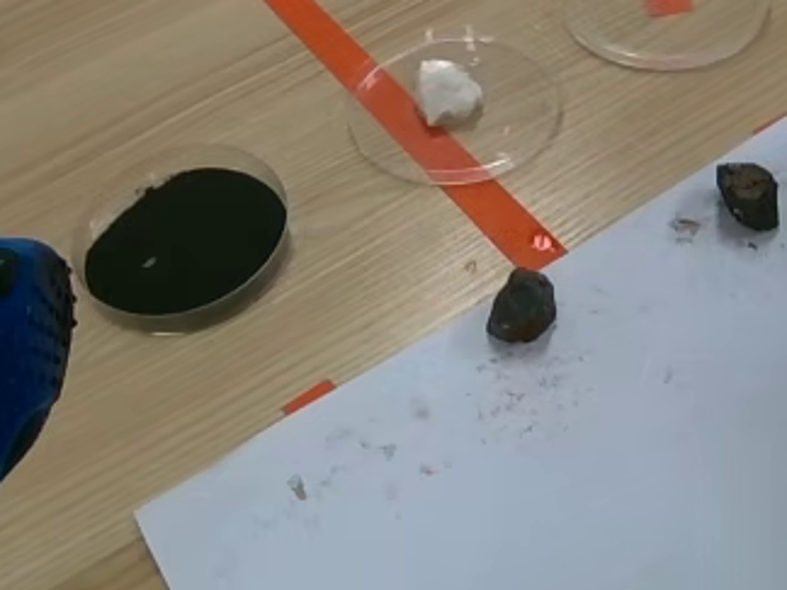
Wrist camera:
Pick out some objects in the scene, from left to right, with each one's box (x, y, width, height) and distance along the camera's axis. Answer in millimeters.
1. petri dish: [73, 146, 216, 189], 391 mm
2. black powder: [85, 168, 202, 148], 390 mm
3. petri dish: [345, 27, 216, 160], 411 mm
4. white chunk: [418, 58, 65, 71], 408 mm
5. dark rock: [486, 267, 70, 75], 331 mm
6. dark rock: [717, 163, 63, 70], 346 mm

